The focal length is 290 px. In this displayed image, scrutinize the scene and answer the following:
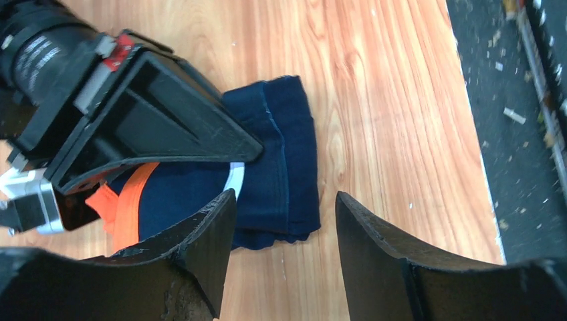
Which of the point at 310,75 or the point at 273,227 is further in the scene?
the point at 310,75

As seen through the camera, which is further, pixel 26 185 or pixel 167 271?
pixel 26 185

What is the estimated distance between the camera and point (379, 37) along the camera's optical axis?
0.175 metres

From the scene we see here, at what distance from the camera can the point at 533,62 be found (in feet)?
0.529

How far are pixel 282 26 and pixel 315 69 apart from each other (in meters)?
0.042

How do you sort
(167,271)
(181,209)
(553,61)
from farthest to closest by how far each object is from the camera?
(181,209), (553,61), (167,271)

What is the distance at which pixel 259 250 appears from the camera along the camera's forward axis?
0.186 metres

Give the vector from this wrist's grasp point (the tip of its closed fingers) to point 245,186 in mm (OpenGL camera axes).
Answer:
(-24, 4, -23)

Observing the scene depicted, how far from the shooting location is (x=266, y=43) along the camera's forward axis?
0.202 meters

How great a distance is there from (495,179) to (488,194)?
0.023 meters

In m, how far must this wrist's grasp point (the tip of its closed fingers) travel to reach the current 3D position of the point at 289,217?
0.016

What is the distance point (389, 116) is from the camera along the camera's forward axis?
167 mm

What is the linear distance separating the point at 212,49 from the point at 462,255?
21.1 centimetres

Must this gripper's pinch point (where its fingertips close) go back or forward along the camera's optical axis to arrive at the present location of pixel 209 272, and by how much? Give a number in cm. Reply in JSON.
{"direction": "back", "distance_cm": 4.9}

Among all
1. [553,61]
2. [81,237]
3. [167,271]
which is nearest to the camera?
[167,271]

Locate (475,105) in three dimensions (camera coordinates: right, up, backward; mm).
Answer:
(110, 34, -170)

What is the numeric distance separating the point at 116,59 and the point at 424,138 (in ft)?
0.556

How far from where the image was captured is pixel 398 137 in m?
0.164

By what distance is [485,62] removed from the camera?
0.559ft

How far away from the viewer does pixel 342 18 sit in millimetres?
184

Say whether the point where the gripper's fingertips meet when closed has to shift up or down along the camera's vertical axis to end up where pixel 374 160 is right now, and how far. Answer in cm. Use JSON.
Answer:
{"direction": "up", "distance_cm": 1.9}

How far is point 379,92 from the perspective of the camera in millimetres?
171

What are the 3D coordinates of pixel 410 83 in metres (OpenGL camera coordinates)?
(0.070, 0.046, -0.165)

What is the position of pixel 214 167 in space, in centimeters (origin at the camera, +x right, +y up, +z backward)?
(-4.7, -0.3, -18.5)

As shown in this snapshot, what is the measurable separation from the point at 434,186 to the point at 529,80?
0.083 metres

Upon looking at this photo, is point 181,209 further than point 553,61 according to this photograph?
Yes

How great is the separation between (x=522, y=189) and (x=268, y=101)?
0.484 feet
